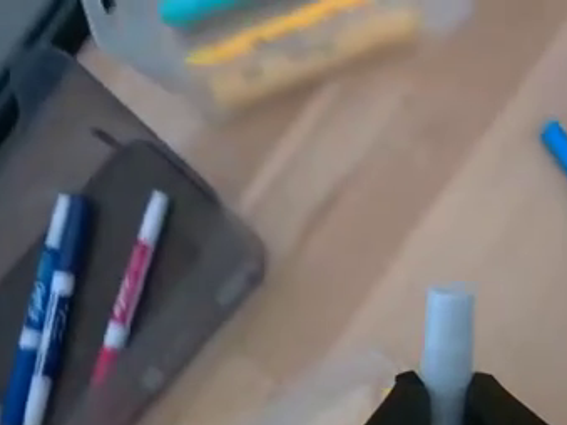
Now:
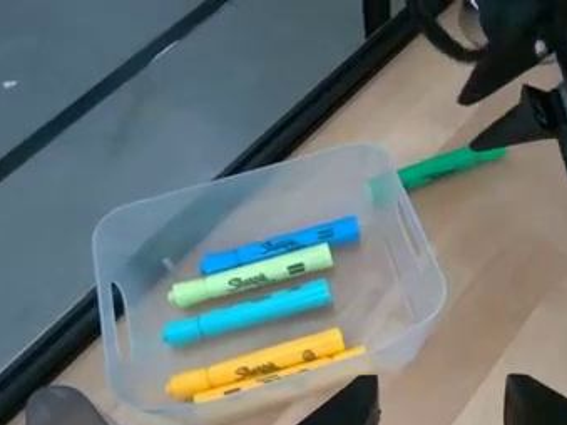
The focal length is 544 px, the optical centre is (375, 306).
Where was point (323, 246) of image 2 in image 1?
out of view
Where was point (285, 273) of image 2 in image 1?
out of view
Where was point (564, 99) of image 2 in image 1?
out of view
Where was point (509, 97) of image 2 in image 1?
out of view
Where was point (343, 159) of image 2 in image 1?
out of view
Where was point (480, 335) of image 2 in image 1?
out of view
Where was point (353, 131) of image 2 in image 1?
out of view
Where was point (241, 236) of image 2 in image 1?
out of view
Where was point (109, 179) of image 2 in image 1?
out of view
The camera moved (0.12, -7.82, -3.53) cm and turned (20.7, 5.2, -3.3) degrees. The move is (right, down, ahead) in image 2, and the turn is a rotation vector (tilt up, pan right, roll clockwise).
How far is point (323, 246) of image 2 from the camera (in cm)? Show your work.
Match in image 1: out of view, so can't triangulate
Depth ≈ 39.8 cm
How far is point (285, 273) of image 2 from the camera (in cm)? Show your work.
Match in image 1: out of view, so can't triangulate
Depth ≈ 39.4 cm
